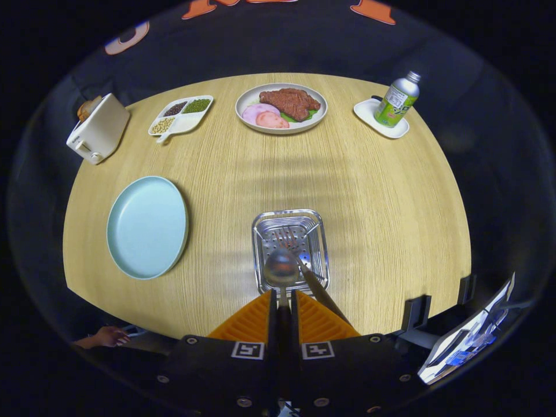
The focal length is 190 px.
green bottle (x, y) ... 397,99
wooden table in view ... Yes
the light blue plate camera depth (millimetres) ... 298
